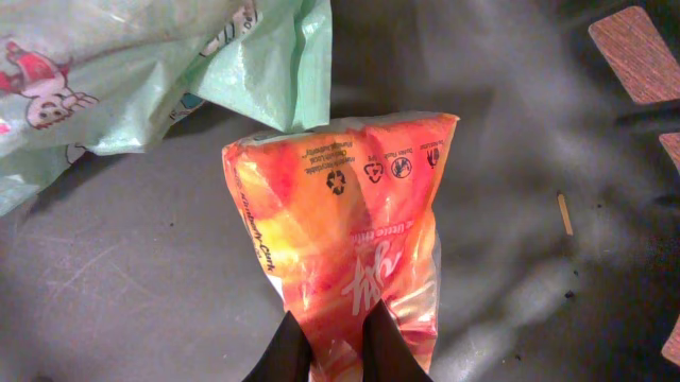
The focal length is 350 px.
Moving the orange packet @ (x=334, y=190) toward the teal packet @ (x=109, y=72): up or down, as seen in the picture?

up

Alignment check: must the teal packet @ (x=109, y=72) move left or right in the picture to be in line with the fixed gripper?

right

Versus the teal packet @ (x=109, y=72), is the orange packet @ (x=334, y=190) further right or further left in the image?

right

